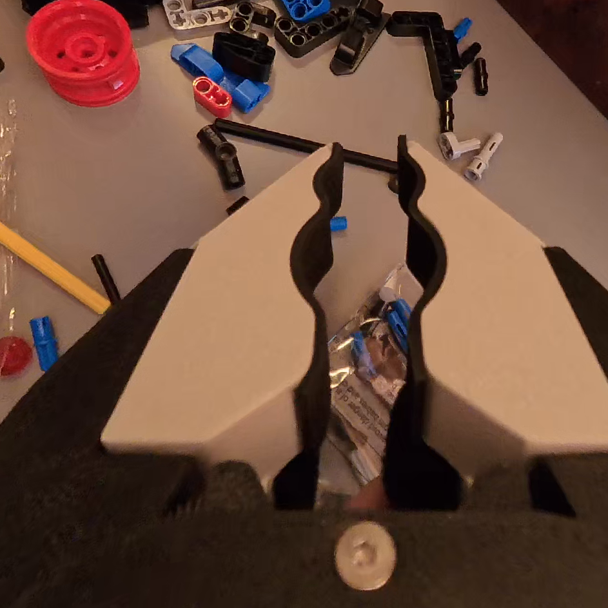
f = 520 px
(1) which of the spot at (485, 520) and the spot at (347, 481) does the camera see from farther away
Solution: The spot at (347, 481).
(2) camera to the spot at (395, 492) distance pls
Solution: ~18.0 centimetres.
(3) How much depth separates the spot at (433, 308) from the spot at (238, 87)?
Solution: ~10.1 centimetres.
